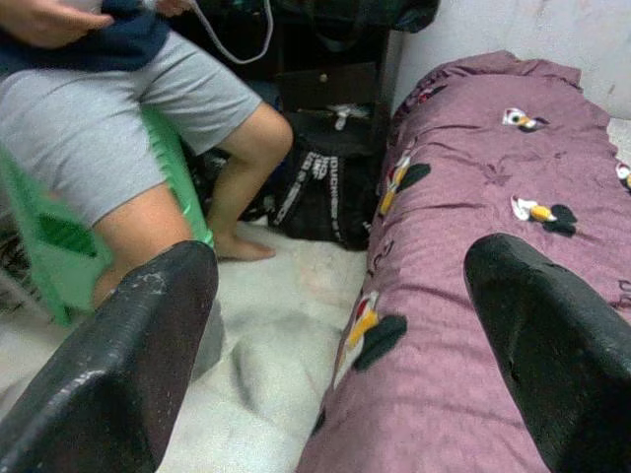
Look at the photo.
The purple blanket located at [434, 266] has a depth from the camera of 62.2 cm.
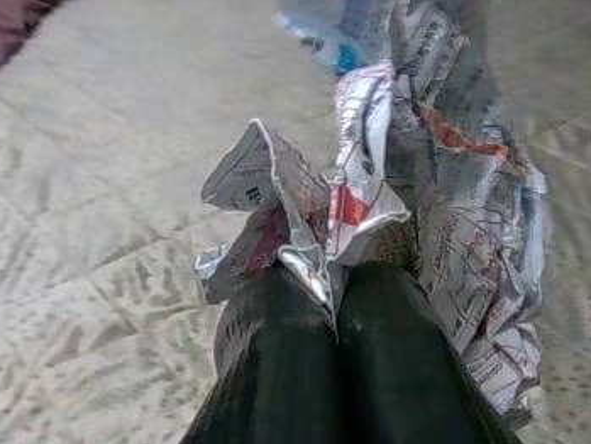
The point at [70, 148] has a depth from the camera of 80.9 cm.
